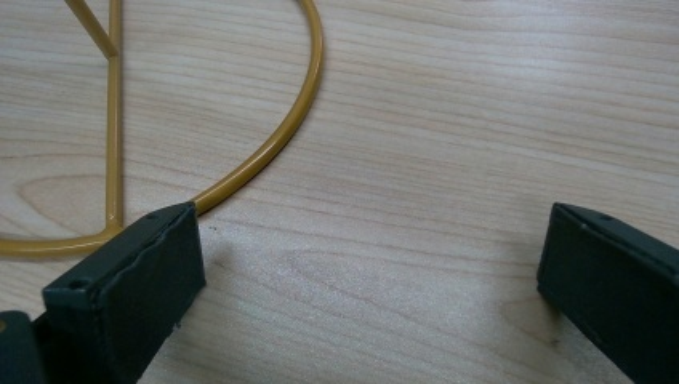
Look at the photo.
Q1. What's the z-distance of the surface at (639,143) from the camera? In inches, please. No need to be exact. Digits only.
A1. 5

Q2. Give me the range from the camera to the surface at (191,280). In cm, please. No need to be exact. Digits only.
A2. 8

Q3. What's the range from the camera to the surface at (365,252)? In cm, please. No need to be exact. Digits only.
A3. 11

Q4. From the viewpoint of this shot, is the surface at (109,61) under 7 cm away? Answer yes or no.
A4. no

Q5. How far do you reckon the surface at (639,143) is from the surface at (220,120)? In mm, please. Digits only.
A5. 161

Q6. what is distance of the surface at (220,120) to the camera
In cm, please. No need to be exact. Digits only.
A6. 13

